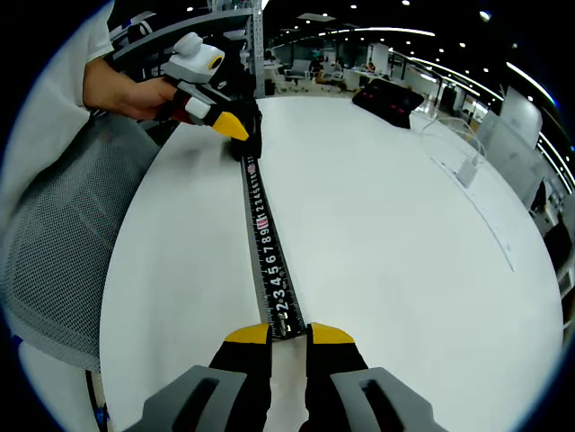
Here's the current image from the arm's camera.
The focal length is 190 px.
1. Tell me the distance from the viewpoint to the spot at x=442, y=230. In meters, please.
0.179 m
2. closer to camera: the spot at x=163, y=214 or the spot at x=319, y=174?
The spot at x=163, y=214
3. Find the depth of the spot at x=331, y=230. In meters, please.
0.179 m
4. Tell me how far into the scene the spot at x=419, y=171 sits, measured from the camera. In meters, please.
0.250 m
